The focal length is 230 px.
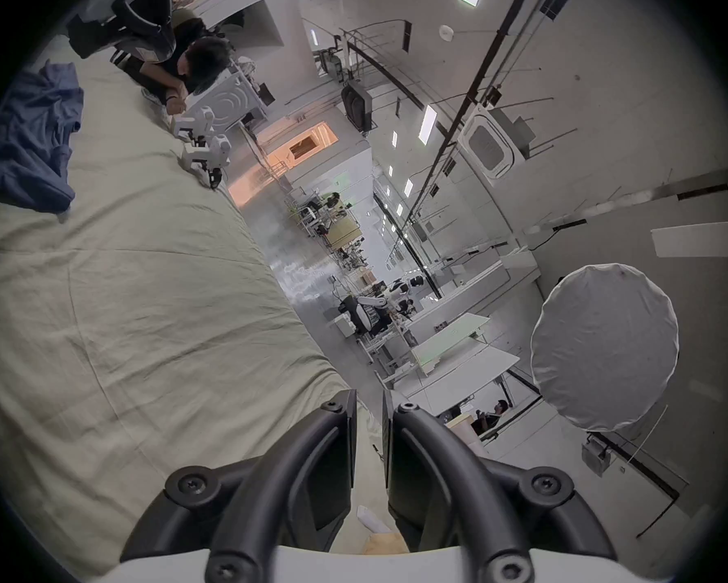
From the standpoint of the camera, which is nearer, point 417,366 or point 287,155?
point 417,366

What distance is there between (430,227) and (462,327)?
4633 mm

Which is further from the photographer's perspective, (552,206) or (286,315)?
(552,206)

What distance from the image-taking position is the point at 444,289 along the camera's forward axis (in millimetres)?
7225

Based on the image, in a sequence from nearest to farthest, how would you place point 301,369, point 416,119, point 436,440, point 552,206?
point 436,440
point 301,369
point 552,206
point 416,119

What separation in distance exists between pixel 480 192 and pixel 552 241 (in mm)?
2460

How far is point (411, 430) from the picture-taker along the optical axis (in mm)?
70

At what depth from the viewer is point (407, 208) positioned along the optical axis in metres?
7.569

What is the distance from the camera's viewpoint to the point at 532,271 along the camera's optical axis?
5.477 meters

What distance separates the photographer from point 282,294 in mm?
891

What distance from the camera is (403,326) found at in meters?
4.205

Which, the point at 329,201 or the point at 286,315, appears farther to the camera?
the point at 329,201

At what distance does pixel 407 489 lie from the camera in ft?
0.215

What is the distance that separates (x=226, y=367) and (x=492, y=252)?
283.10 inches

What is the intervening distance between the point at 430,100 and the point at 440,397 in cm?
580.7

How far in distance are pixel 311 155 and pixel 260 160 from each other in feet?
5.638

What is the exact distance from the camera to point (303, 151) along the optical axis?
6204 millimetres

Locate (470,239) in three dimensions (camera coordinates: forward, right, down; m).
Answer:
(6.984, 3.466, -1.721)

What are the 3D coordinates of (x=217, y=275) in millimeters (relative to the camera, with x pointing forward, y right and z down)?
(530, -382, -44)

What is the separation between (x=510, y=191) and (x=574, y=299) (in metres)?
5.199

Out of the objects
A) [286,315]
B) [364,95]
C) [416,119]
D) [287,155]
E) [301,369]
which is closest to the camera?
[301,369]

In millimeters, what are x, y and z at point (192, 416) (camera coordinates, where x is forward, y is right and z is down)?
(252, -258, 183)

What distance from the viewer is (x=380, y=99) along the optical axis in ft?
17.569
